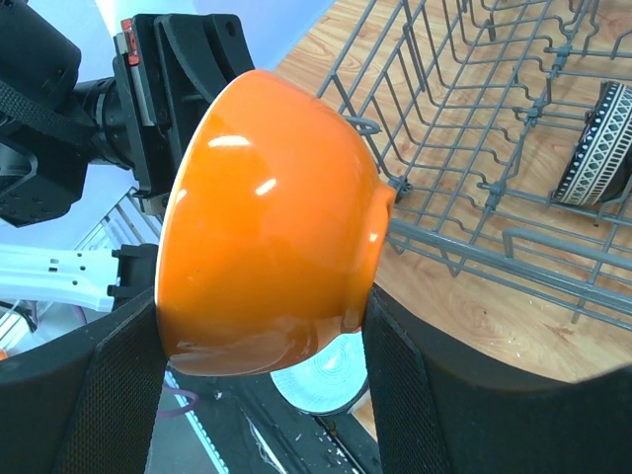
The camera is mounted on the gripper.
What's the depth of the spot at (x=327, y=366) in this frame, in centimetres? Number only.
43.1
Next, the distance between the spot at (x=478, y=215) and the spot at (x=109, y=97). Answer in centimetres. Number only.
40.5
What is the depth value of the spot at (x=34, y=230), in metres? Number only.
0.699
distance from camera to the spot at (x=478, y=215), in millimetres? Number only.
497
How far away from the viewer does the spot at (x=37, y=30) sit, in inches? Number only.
8.4
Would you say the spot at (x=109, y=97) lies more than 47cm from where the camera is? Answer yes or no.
No.
